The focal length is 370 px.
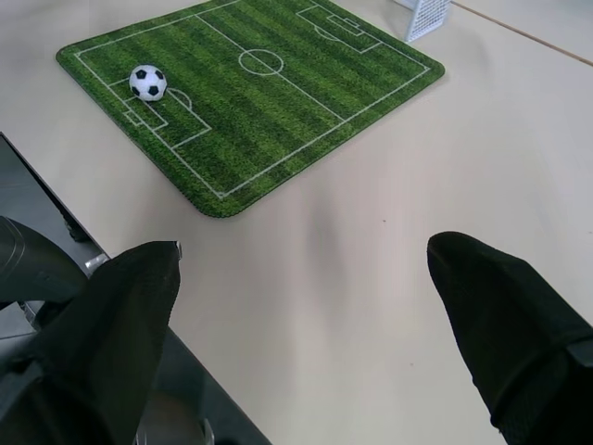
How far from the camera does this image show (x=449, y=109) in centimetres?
28.4

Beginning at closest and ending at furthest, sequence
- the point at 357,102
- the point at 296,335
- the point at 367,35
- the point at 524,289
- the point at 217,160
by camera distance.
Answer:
the point at 524,289
the point at 296,335
the point at 217,160
the point at 357,102
the point at 367,35

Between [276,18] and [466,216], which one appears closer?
[466,216]

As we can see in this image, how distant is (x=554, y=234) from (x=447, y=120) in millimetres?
110

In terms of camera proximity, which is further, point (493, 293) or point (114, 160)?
point (114, 160)

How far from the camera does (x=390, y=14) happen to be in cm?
36.6

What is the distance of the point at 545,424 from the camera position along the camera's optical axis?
61mm

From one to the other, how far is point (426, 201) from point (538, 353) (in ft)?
0.576

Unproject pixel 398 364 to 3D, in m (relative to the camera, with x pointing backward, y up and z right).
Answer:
(-0.170, -0.067, 0.051)

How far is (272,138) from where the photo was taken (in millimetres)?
249

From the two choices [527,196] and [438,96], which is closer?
[527,196]

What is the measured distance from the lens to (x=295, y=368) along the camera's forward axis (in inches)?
6.59

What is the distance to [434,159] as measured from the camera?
0.819ft

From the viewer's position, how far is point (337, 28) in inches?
13.39

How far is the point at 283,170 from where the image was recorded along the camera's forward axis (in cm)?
23.3

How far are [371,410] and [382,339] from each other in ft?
0.106

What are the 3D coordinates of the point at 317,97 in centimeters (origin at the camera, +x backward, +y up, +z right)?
(-27.8, 9.4, 2.0)

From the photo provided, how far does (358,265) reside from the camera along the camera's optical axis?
0.199 metres

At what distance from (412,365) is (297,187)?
0.117 meters

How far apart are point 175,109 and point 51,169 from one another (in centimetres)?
8.8

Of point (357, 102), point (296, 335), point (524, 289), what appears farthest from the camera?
point (357, 102)

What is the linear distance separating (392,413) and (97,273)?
0.139 meters

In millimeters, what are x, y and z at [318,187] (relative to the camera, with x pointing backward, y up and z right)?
(-228, 21, 17)
